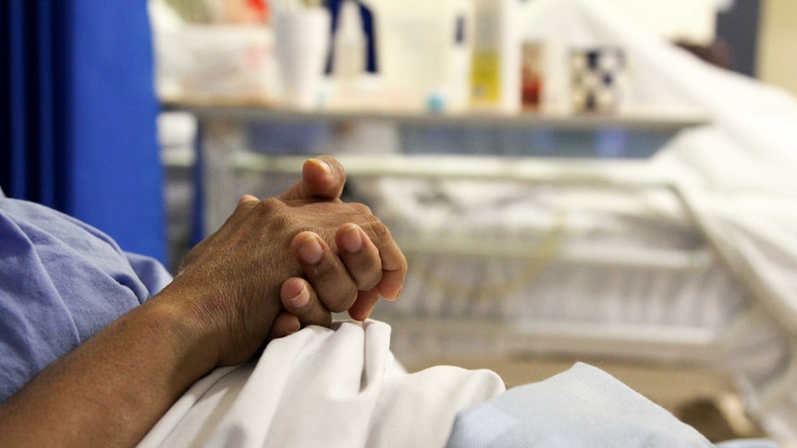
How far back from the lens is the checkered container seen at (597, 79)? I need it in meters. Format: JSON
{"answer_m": 1.73}

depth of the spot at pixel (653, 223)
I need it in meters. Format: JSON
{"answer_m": 1.81}

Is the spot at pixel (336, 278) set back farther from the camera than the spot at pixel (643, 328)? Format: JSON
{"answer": false}

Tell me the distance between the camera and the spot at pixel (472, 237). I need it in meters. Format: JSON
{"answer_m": 1.81}

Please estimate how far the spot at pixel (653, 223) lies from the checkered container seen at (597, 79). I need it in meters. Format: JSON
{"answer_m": 0.24}

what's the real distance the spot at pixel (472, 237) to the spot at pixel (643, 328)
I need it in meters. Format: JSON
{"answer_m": 0.28}

